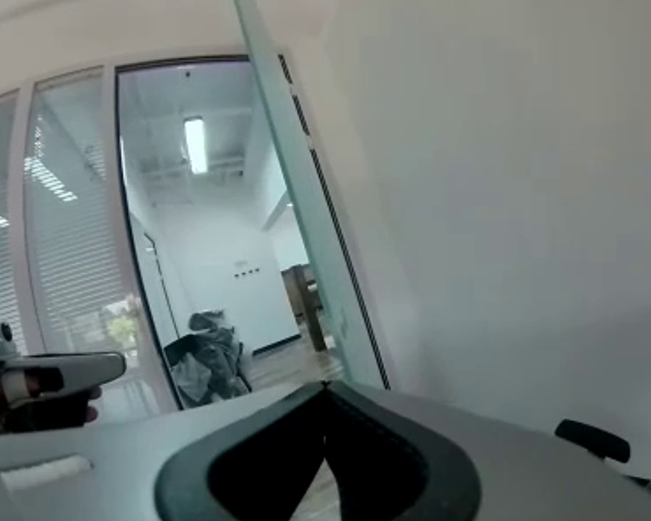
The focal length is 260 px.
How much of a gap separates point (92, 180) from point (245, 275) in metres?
3.603

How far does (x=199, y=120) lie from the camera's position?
2255 mm

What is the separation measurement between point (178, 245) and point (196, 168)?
5.155ft

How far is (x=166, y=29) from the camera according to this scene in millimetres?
941

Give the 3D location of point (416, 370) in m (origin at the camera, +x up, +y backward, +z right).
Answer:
(-0.546, -1.224, 0.446)

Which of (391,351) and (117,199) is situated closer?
(117,199)

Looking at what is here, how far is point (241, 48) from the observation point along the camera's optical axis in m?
1.098

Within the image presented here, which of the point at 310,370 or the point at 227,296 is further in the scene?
the point at 227,296

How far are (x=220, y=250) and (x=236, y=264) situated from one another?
35.3cm

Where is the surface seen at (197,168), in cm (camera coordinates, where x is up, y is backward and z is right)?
(114.9, -303.9, -159.9)

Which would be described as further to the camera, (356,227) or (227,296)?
(227,296)

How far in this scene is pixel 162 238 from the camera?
3.943m

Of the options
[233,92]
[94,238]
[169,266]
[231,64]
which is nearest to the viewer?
[94,238]

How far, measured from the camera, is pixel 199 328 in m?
1.868

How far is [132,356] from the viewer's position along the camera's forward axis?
0.797 m

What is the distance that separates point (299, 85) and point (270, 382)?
2.814 meters

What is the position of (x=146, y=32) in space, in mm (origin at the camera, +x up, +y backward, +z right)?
(1109, -902, -882)

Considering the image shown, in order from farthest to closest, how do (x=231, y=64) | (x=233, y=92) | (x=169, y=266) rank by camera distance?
(x=169, y=266) → (x=233, y=92) → (x=231, y=64)

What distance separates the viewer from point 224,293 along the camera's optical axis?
4.190m

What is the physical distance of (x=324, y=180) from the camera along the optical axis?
1.172 meters

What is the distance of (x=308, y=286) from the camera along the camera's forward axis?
3490 millimetres

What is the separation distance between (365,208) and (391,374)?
31.13 inches

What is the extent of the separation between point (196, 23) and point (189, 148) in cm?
179.6
